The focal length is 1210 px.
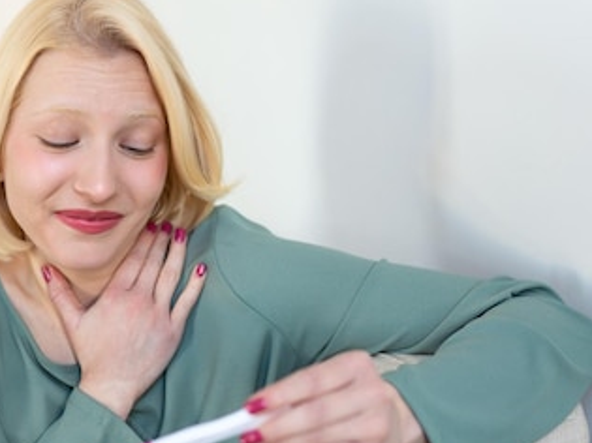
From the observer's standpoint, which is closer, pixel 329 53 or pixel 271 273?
pixel 271 273

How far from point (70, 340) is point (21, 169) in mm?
183

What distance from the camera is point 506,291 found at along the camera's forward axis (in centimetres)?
115

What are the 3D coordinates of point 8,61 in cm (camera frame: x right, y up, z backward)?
(-28, 16, -117)

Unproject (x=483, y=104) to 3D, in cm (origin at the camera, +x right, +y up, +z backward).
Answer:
(20, 12, -129)

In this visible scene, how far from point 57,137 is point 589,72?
50 cm

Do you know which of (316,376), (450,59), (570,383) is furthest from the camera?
(450,59)

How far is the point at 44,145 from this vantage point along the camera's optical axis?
45.6 inches

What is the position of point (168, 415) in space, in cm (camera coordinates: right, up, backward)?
(-13, -20, -122)

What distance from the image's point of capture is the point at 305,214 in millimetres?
1681

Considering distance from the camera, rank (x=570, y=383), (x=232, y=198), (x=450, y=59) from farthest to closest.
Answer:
(x=232, y=198) → (x=450, y=59) → (x=570, y=383)

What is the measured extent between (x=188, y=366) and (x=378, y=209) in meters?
0.38

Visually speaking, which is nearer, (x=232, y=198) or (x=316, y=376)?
(x=316, y=376)

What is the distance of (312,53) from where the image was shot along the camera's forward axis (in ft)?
5.19

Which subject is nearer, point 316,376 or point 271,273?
point 316,376

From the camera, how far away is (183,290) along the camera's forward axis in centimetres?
125

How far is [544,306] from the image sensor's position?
113 cm

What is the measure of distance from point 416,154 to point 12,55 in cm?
49

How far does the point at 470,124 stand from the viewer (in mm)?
1312

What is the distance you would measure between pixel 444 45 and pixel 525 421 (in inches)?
18.0

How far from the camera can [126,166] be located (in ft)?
3.84

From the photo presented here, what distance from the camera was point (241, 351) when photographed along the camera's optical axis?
1.22 meters

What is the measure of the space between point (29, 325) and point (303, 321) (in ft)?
0.92
